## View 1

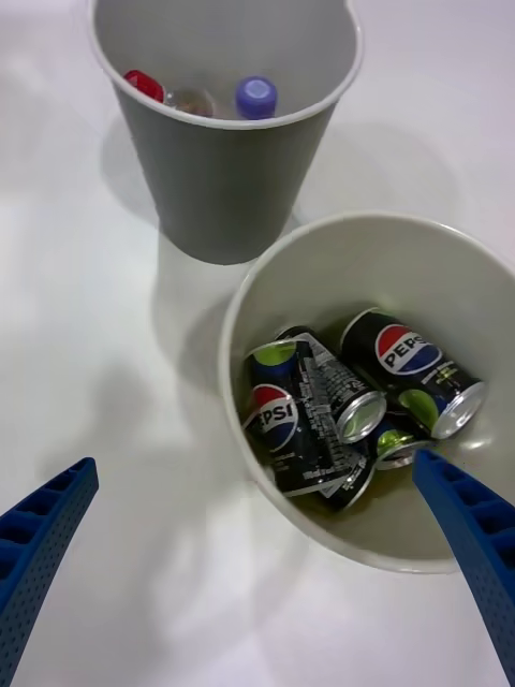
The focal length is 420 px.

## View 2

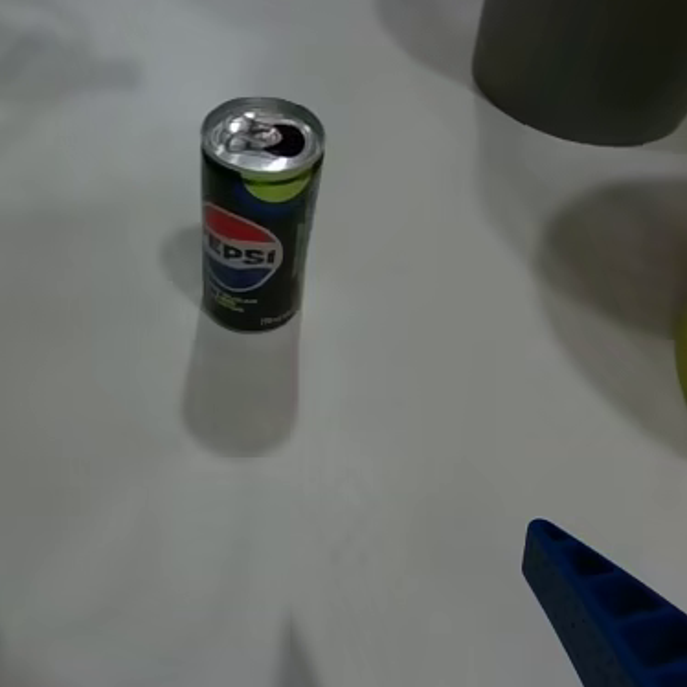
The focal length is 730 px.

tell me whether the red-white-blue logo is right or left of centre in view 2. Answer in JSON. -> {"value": "left"}
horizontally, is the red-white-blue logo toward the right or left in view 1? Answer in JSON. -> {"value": "right"}
